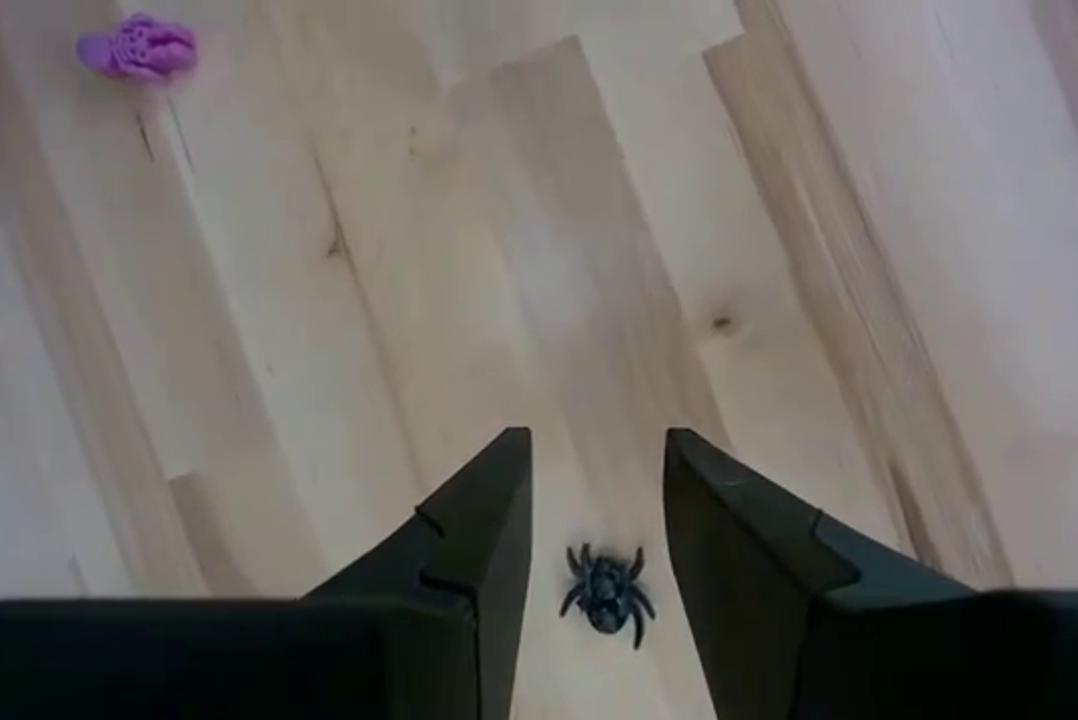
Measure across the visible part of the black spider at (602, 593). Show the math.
Physical size ≈ 2.4 cm
Opposite edges: (568, 590), (649, 599)
Apparent size = √((649 - 568)² + (599 - 590)²) = 81 px
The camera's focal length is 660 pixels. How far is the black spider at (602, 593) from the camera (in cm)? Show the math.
Depth = focal length · physical size / apparent size = 660 · 2.4 / 81 = 19.6 cm
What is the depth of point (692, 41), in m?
0.18
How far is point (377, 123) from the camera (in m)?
0.20
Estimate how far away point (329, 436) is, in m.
0.21
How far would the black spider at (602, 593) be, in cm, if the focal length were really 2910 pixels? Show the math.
Depth = focal length · physical size / apparent size = 2910 · 2.4 / 81 = 86.2 cm
